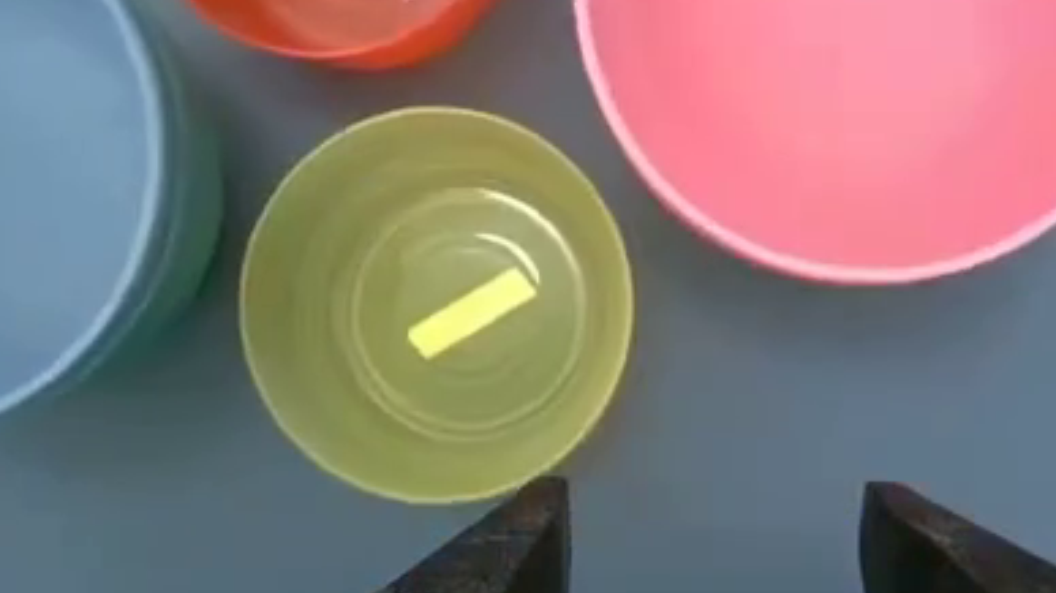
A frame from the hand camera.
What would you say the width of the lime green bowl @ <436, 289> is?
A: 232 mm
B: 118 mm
B
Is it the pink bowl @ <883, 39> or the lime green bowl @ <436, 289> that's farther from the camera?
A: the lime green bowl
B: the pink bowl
A
